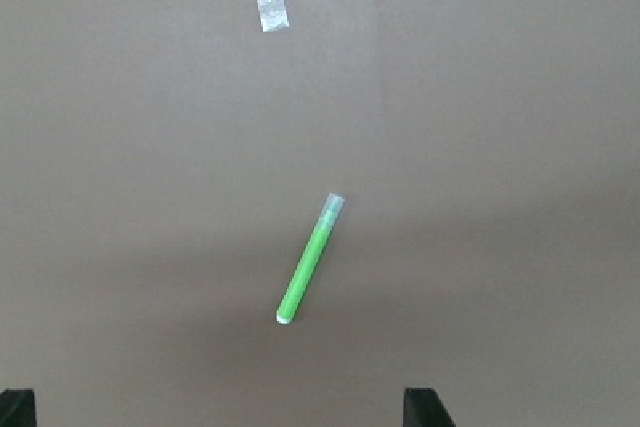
Determine how far the end effector tips are from the small white scrap at (271, 7).
=> approx 0.434 m
After going 0.7 m forward, am I still short of the light green pen?
=> no
Estimate how far the light green pen sits to the left or right of the gripper tips.
=> Approximately 0.065 m to the right.
